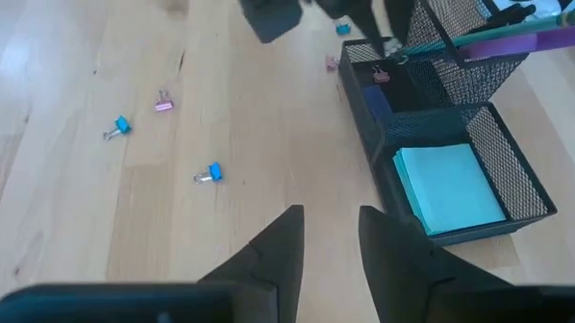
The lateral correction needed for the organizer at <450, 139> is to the right.
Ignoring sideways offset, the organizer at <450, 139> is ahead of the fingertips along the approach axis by 18.9 centimetres.
